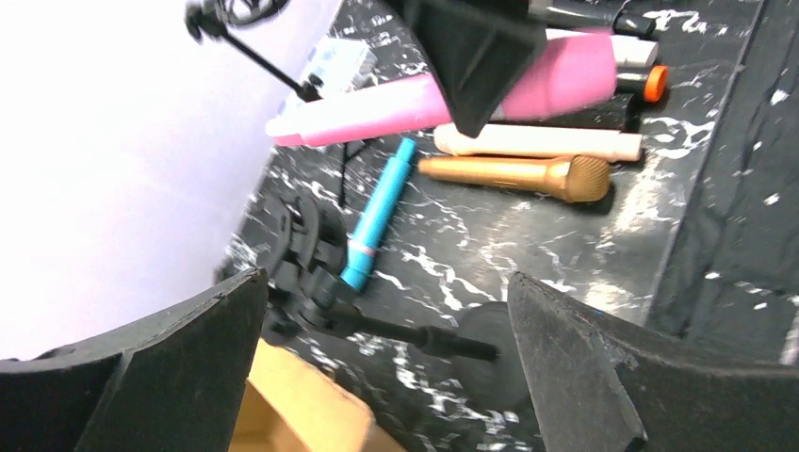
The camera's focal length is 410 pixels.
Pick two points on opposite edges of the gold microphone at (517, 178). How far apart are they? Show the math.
Physical span ≈ 20.7 cm
Endpoints: (436, 178), (609, 178)
Span in pixels = 609 - 436 = 173 px
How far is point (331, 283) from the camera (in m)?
0.23
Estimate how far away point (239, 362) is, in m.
0.12
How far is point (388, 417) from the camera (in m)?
0.49
